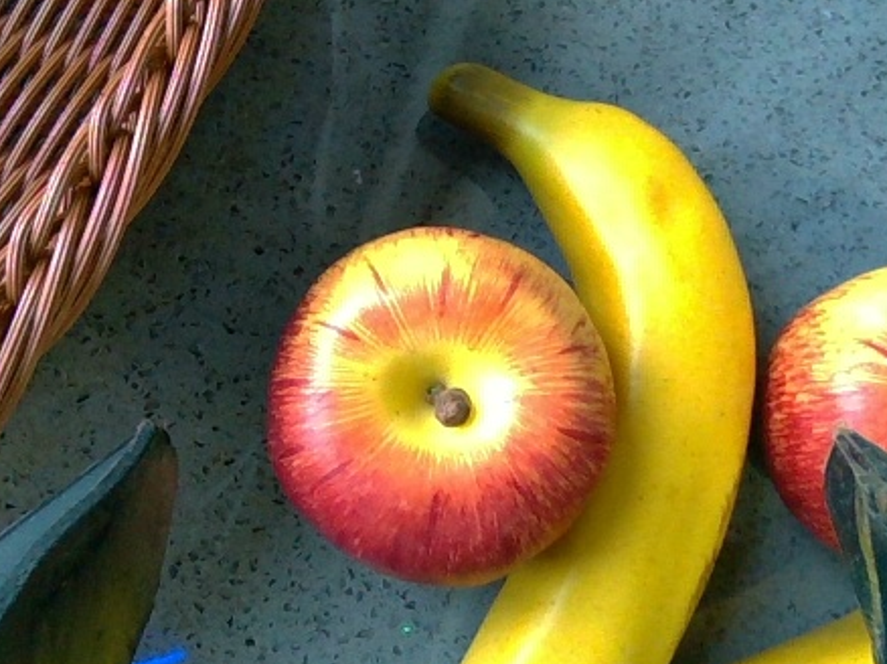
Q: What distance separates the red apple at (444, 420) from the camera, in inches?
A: ~6.0 in
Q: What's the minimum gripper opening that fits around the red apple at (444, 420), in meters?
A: ~0.067 m
